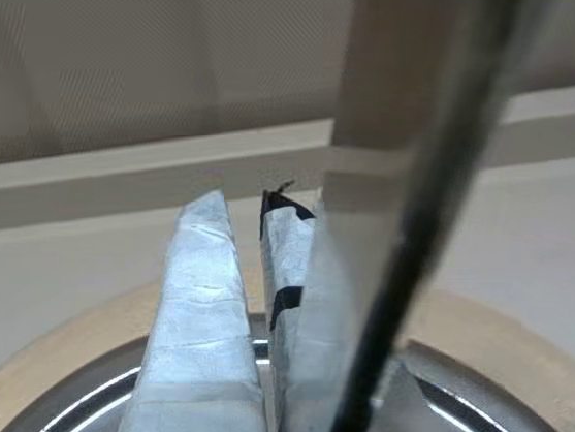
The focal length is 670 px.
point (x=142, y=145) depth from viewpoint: 28.2 centimetres.
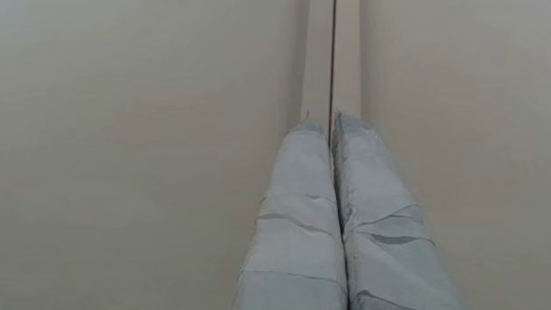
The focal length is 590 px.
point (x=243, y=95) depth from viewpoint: 32.5 centimetres.
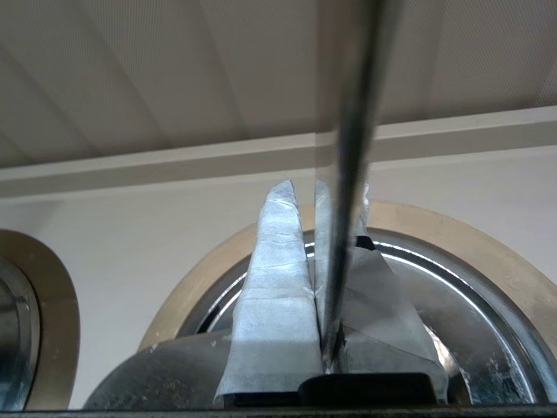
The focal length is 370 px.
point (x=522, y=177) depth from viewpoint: 27.2 centimetres.
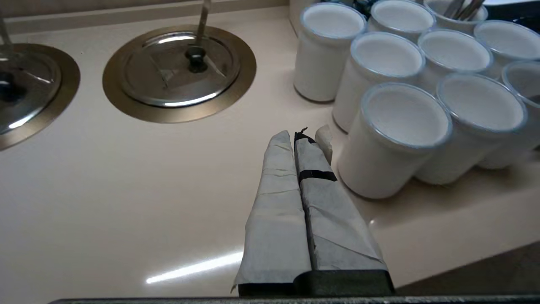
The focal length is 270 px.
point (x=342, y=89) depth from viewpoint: 41.2 centimetres.
